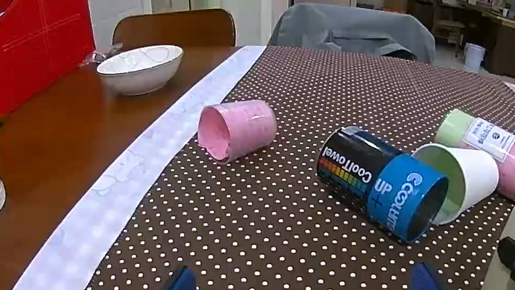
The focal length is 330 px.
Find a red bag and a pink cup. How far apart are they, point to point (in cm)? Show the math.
Red bag: at (40, 38), depth ≈ 53.6 cm
Pink cup: at (231, 130), depth ≈ 33.1 cm
Offset in the image plane ≈ 61.0 cm
Depth offset = 53.6 - 33.1 = 20.5 cm
Straight-line distance = sqrt(offset in the image plane^2 + depth offset^2) = sqrt(61.0^2 + 20.5^2) = 64.4 cm
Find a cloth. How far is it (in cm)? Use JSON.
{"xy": [339, 28], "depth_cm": 94.3}
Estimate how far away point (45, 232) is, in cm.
25.5
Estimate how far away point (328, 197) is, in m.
0.326
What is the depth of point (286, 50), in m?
0.739
